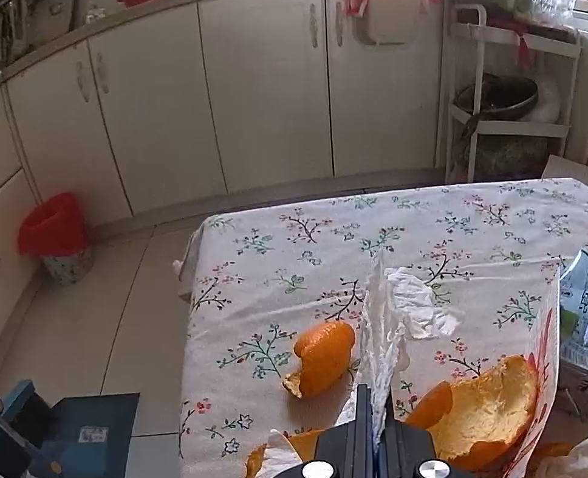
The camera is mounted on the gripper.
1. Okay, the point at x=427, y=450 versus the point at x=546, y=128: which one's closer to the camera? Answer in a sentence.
Of the point at x=427, y=450 and the point at x=546, y=128, the shallower in depth is the point at x=427, y=450.
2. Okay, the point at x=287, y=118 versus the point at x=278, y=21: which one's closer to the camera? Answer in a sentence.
Of the point at x=287, y=118 and the point at x=278, y=21, the shallower in depth is the point at x=278, y=21.
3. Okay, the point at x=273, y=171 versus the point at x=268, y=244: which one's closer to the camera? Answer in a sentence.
Of the point at x=273, y=171 and the point at x=268, y=244, the shallower in depth is the point at x=268, y=244.
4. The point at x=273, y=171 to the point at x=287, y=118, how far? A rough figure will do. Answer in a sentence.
The distance from the point at x=273, y=171 to the point at x=287, y=118 is 191 mm.
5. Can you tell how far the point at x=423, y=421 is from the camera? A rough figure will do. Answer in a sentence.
The point at x=423, y=421 has a depth from the camera of 161 mm.
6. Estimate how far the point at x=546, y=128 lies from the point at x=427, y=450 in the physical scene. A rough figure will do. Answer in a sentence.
As the crow flies, the point at x=427, y=450 to the point at x=546, y=128 is 1195 mm.
